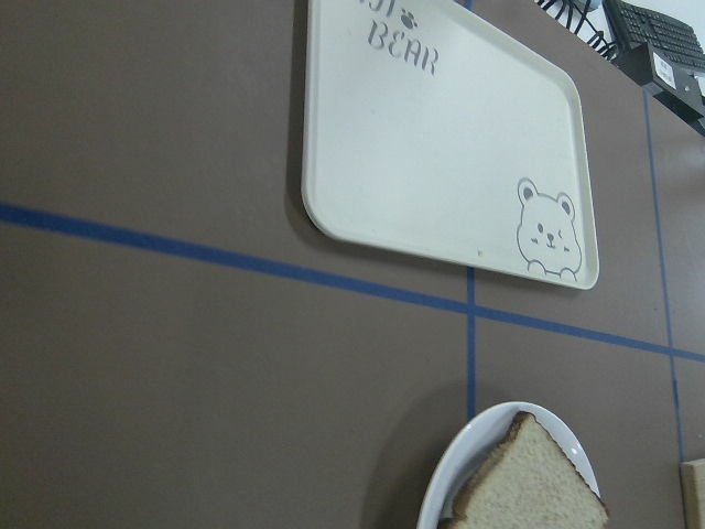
depth to point [248, 240]	33cm
distance between point [402, 430] and point [32, 233]	27cm
point [478, 270] distance from lens	46cm
distance camera to point [635, 348]	61cm
less depth (point [285, 171] vs point [32, 233])	point [32, 233]
estimated 3D distance, point [553, 388] to point [285, 171]	34cm
depth reading for point [402, 430]	38cm
